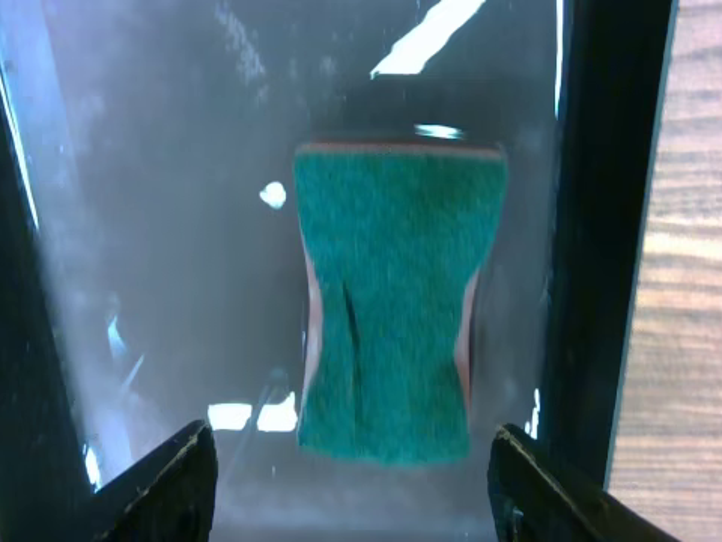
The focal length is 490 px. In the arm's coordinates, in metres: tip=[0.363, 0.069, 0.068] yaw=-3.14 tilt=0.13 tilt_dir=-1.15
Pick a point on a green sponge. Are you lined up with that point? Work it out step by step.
Green sponge: at (400, 202)
Spot straight below the gripper: (359, 346)
Offset right in the image ≈ 0.010 m
Offset up in the image ≈ 0.040 m
Image right, in the arm's axes = (cos(yaw), sin(yaw)) = (cos(-3.14), sin(-3.14)) = (-1.000, -0.002)
Image up, in the arm's axes = (-sin(yaw), cos(yaw)) = (0.002, -1.000)
Move = offset right · image right + offset up · image up = 0.010 · (-1.000, -0.002) + 0.040 · (0.002, -1.000) = (-0.010, -0.040) m
Target = tip + move = (0.363, 0.069) + (-0.010, -0.040) = (0.353, 0.029) m
Length of the move = √((-0.010)² + (-0.040)²) = 0.041 m
Lined up (within 0.02 m)? 0.041 ≥ 0.02, so no
